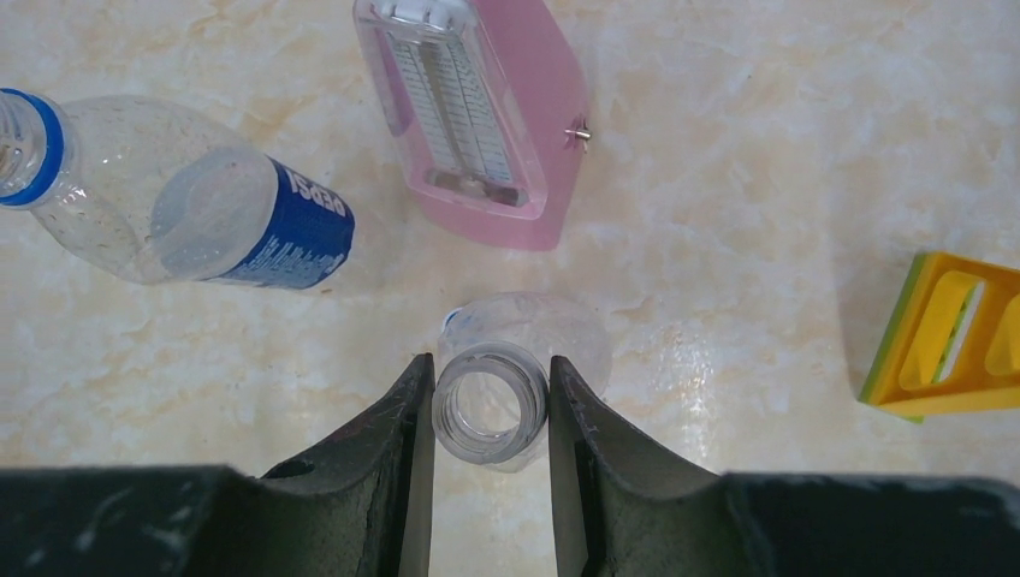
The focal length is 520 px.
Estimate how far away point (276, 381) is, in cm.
35.8
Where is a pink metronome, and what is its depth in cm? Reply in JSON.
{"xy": [473, 63], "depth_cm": 17.2}
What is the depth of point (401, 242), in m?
0.35
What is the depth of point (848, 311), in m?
0.32
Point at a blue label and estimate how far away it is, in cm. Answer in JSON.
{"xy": [302, 249], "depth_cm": 24.4}
